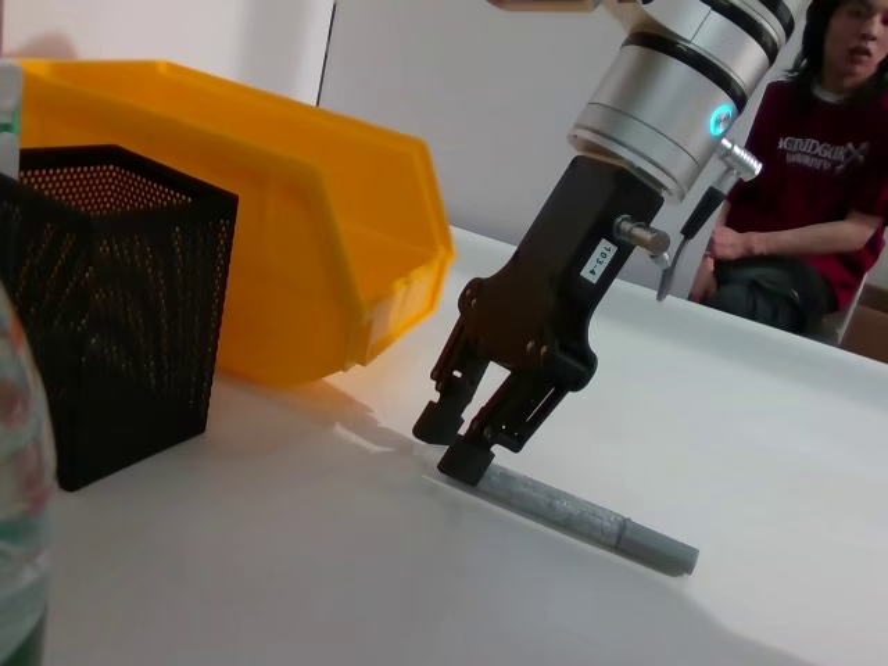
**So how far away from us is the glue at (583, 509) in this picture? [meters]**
0.370 m

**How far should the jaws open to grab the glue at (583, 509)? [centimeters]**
1.7 cm

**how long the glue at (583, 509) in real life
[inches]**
3.8 in

